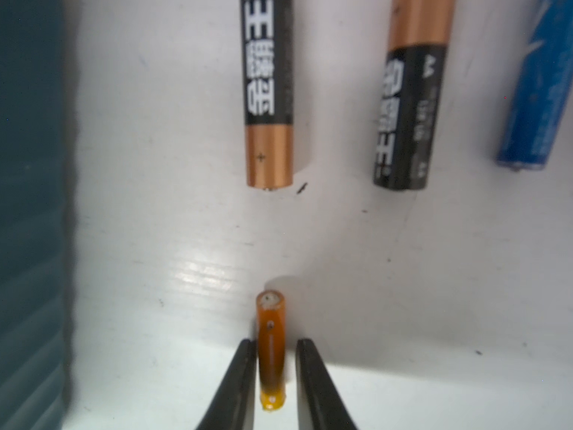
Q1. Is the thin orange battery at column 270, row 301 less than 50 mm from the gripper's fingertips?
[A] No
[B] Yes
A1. [B] Yes

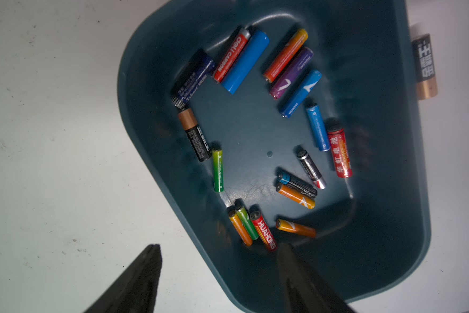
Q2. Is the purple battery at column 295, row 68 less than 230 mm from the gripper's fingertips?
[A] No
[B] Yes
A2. [B] Yes

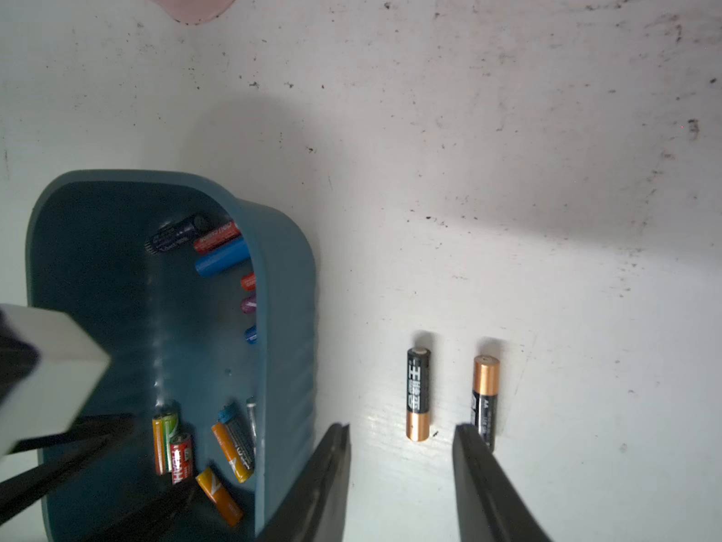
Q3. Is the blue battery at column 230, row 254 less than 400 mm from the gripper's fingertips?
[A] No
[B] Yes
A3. [B] Yes

